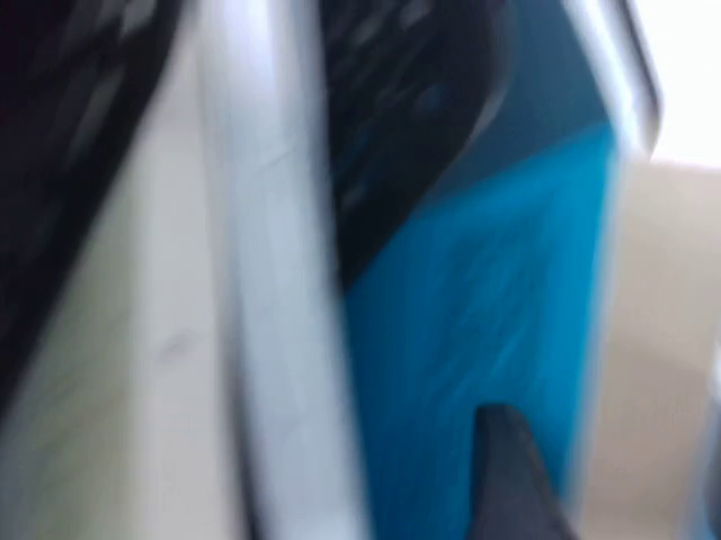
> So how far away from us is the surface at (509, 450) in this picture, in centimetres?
9.3 cm
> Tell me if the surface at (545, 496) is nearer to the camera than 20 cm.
yep
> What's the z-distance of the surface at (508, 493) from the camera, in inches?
3.3 in
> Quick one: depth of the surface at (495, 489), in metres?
0.084 m
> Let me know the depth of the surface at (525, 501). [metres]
0.081 m
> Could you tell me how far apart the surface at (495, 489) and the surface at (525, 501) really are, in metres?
0.004 m
